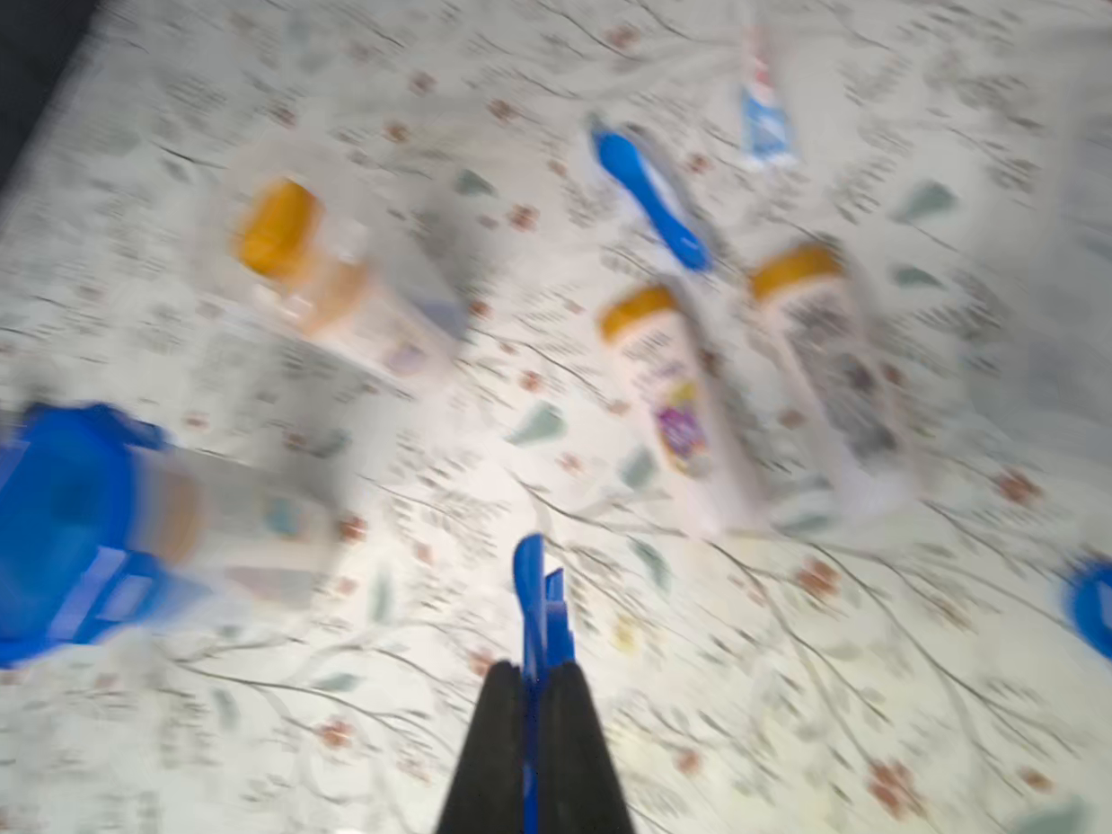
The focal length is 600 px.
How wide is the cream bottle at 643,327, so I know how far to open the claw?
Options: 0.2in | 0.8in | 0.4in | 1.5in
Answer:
1.5in
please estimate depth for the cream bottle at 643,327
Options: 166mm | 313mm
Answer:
313mm
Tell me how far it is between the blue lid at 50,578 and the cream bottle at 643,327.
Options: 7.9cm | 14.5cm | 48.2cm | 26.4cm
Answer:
26.4cm
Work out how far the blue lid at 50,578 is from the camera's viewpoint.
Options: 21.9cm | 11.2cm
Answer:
21.9cm
